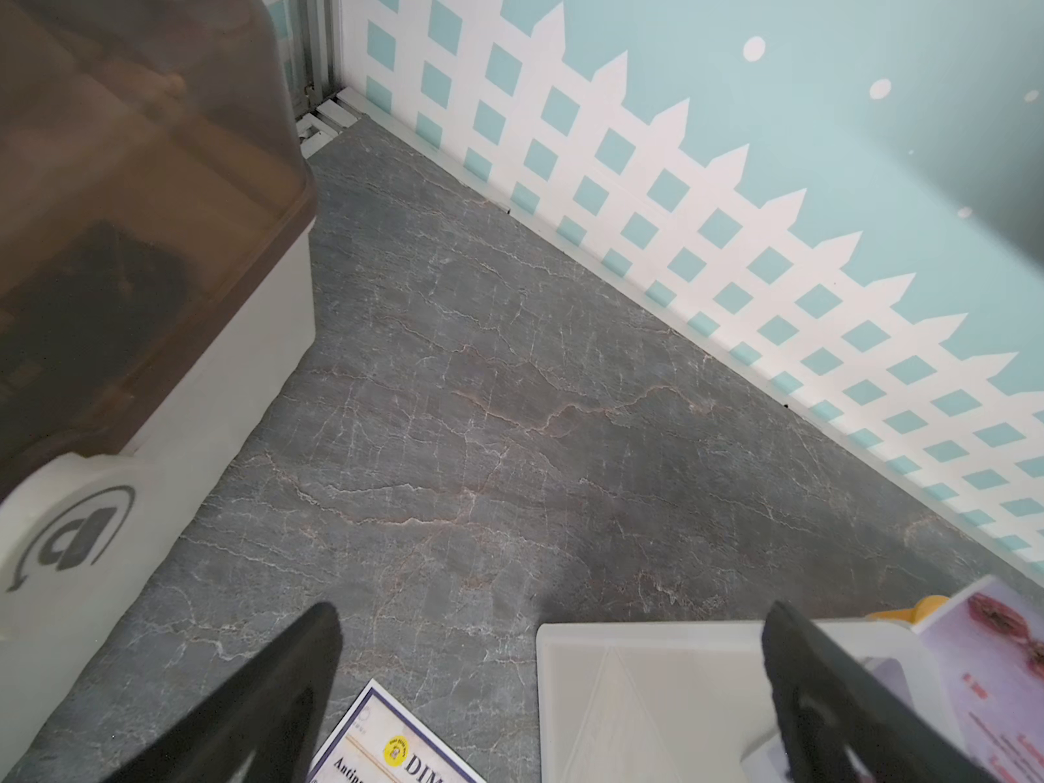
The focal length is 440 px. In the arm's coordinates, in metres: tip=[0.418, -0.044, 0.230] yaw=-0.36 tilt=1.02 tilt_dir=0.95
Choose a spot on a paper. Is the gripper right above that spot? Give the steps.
Paper: at (378, 748)
Going straight down, the gripper lands at: (410, 632)
Error right in the picture ≈ -0.010 m
Error up in the picture ≈ -0.054 m
Picture right, in the arm's axes = (cos(yaw), sin(yaw)) = (cos(-0.36), sin(-0.36)) = (0.936, -0.352)
Picture up, in the arm's axes = (-sin(yaw), cos(yaw)) = (0.352, 0.936)
Move = error right × picture right + error up × picture up = -0.010 × (0.936, -0.352) + (-0.054) × (0.352, 0.936) = (-0.028, -0.047) m
Target = tip + move = (0.418, -0.044) + (-0.028, -0.047) = (0.390, -0.091) m
Distance to move = √((-0.028)² + (-0.047)²) = 0.055 m
Lined up (within 0.02 m)? 0.055 ≥ 0.02, so no
